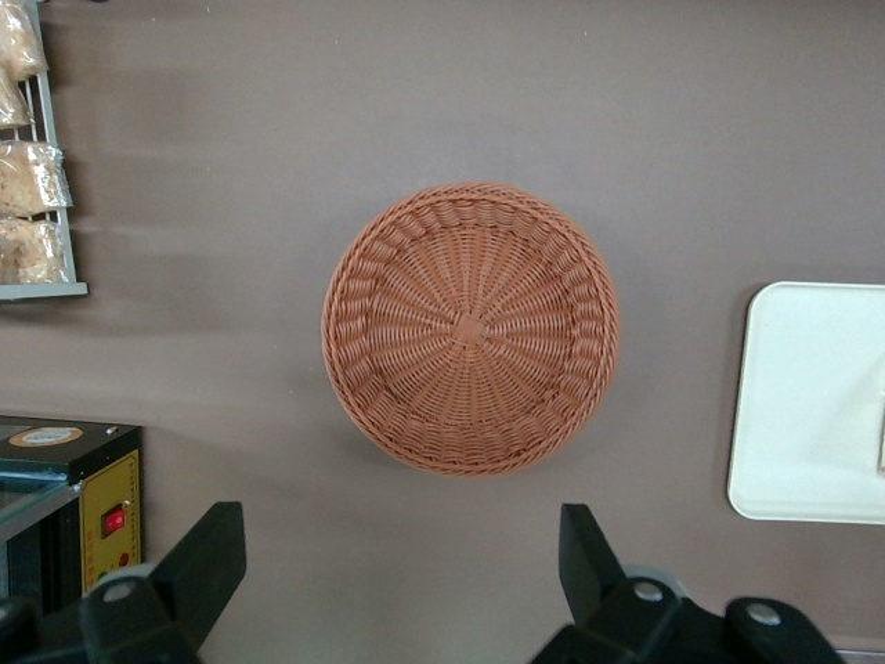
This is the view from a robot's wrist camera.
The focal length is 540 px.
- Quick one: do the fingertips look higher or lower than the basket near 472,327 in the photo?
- In the photo, the fingertips appear lower than the basket near 472,327.
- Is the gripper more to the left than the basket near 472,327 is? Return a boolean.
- true
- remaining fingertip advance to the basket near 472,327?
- 0.413m more.
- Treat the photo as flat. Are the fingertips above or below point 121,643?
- The fingertips appear above point 121,643 in the photo.
